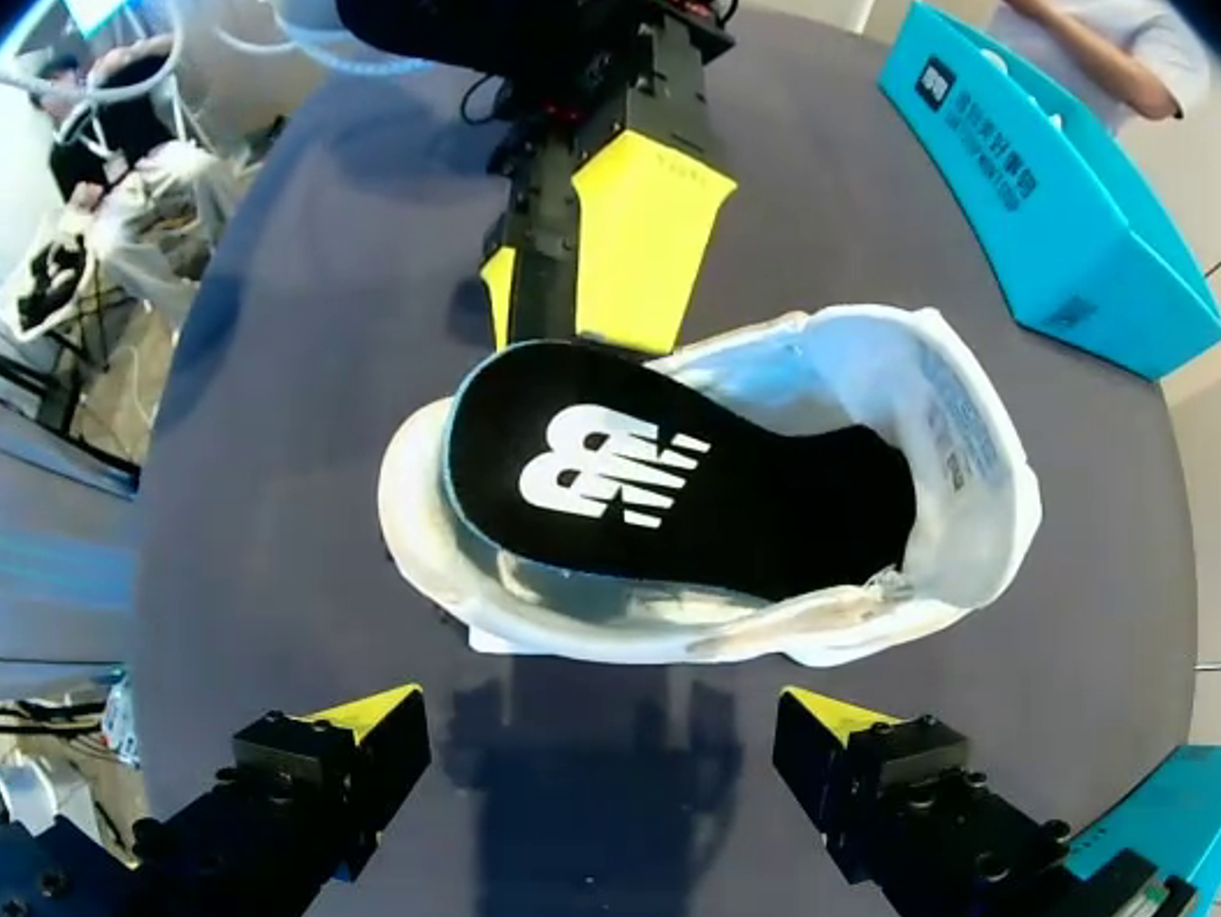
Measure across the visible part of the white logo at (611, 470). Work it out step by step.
True size ≈ 2.8 cm
Endpoints: (596, 516), (629, 417)
Size in pixels = √((629 − 596)² + (516 − 417)²) = 104 px
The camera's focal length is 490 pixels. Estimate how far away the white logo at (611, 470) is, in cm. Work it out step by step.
Distance = focal length × true size / size in pixels = 490 × 2.8 / 104 = 13.2 cm
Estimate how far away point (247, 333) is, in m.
0.245
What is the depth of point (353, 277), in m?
0.252
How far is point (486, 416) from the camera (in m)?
0.108
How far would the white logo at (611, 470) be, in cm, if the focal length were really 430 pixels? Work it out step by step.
Distance = focal length × true size / size in pixels = 430 × 2.8 / 104 = 11.6 cm
